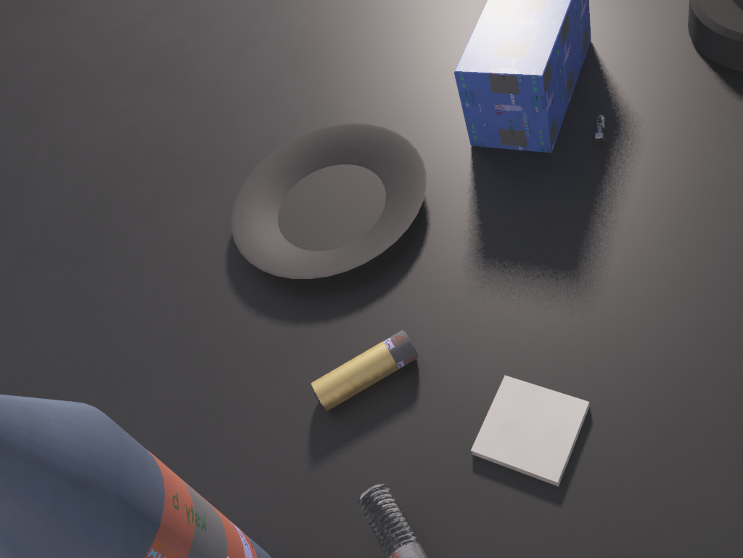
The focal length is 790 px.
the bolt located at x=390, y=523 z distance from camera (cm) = 42.8
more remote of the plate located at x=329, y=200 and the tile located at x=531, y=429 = plate
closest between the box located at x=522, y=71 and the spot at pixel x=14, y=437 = spot at pixel x=14, y=437
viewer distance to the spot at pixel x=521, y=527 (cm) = 44.0
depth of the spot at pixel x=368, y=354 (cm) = 51.0
